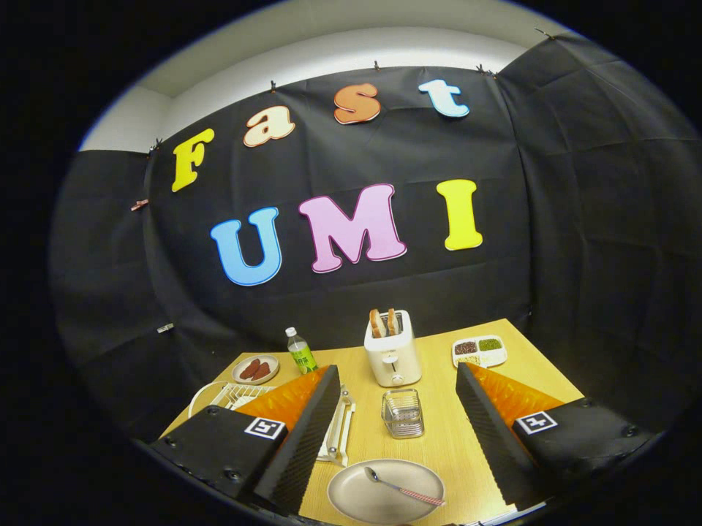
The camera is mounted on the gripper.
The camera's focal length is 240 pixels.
Input: Could you figure out which of the spot at (521, 153) and the spot at (528, 334) is farther away? Use a full sentence.
Output: Of the spot at (521, 153) and the spot at (528, 334), the more remote from the camera is the spot at (528, 334).
Input: Let me know the depth of the spot at (491, 172). [cm] No need to be exact. Use a full sentence.
Output: From the lens, the spot at (491, 172) is about 78cm away.
Input: How far back from the lens is the small bottle near (300, 350)? [cm] No need to be exact. Use a full sentence.
Output: The camera sees the small bottle near (300, 350) at a depth of 63cm.
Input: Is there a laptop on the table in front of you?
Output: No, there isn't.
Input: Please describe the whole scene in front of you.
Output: Your two gripper fingers, with orange inner parts and black-and-white markers, extend over a light wooden table. On it are a white toaster with bread sticking out, a wire basket, a bottle with a green label, a plate of brownish-red food, a divided white dish and an oval plate with a spoon on it. Behind the table hangs a black cloth with large colourful letters spelling "Fast UMI".
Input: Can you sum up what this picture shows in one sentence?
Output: A two-fingered gripper reaches over a wooden table holding a white toaster with bread, a wire basket, plates of food and a bottle, in front of a black cloth with colourful letters.
Input: is the wooden table near (436, 438) more distant from the lens than the white toaster near (393, 350)
True or false?
Output: false
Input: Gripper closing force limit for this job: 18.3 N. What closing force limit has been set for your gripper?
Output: 18.3 N
